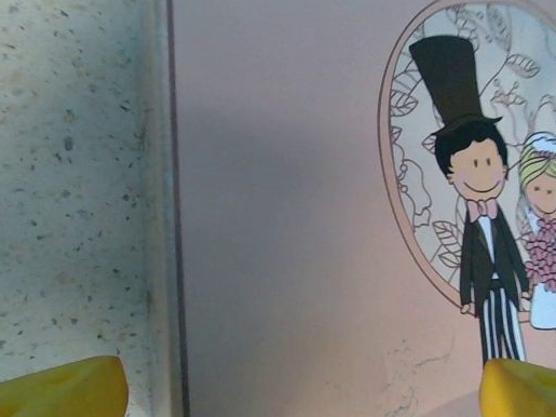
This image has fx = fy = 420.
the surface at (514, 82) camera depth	14.7 cm
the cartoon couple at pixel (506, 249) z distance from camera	13.5 cm
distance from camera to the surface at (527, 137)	14.6 cm
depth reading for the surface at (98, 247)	16.8 cm
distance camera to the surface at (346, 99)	11.8 cm
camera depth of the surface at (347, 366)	10.8 cm
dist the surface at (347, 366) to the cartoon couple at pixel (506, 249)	7.0 cm
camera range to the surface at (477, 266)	13.0 cm
